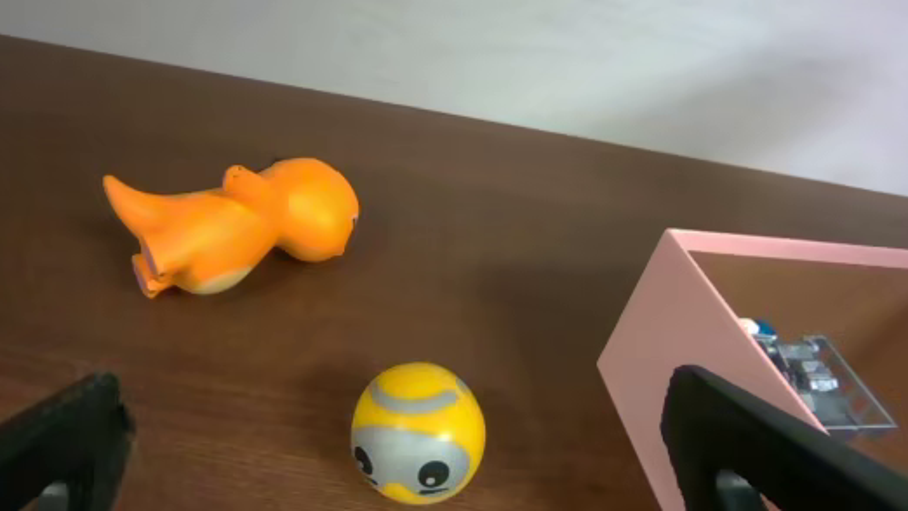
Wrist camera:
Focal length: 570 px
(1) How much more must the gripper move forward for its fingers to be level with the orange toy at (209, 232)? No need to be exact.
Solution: 20 centimetres.
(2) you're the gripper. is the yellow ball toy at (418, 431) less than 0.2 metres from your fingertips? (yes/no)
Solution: Yes.
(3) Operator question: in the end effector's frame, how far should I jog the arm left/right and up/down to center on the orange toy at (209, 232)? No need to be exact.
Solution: Left: 10 centimetres and down: 8 centimetres.
